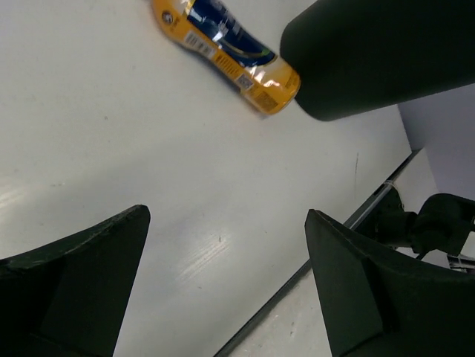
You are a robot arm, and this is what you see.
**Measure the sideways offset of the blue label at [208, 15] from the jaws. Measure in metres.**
Left by 0.026 metres.

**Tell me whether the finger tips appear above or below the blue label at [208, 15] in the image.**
Below.

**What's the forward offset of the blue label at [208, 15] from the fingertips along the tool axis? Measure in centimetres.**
24.0 centimetres.

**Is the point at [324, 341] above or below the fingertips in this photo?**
Below.

